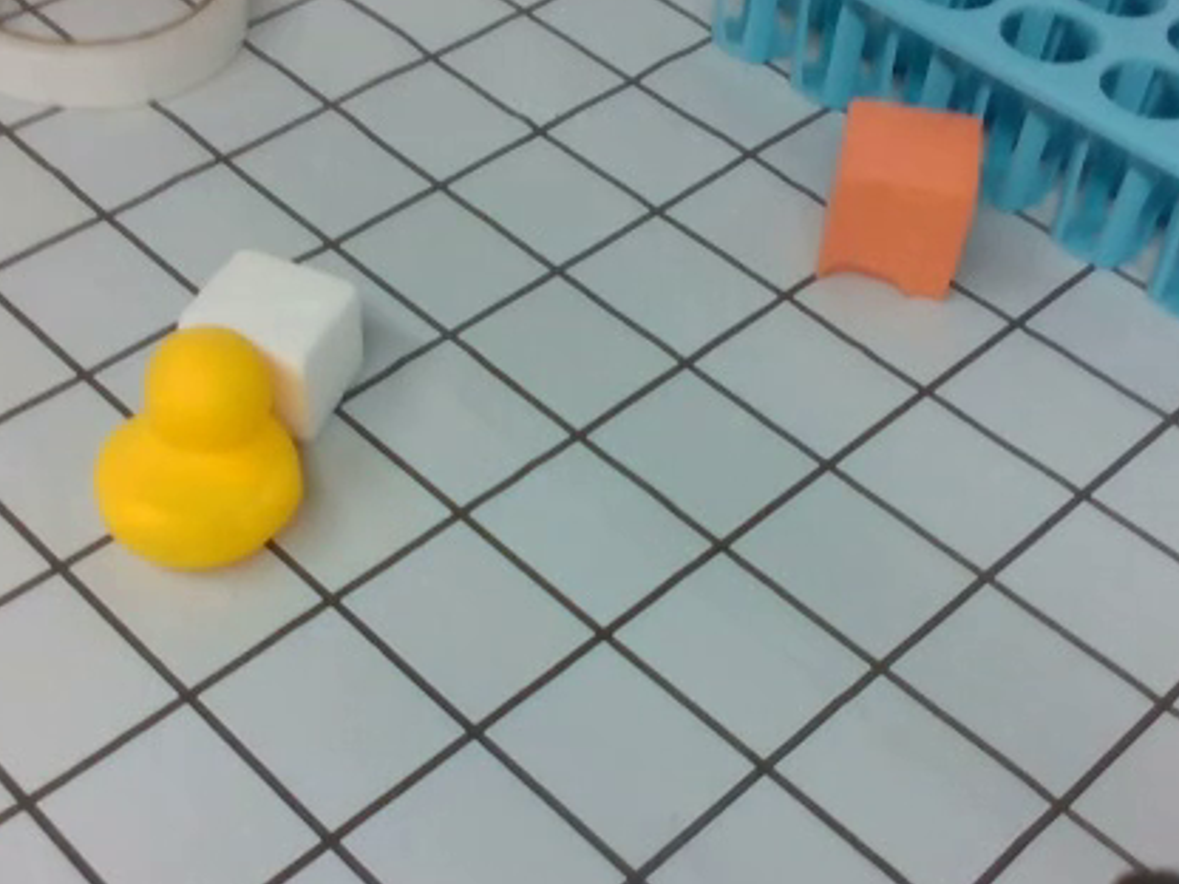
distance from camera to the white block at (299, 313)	16.3 inches
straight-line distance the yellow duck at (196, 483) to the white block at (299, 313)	2.2 inches
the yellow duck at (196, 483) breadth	1.6 inches
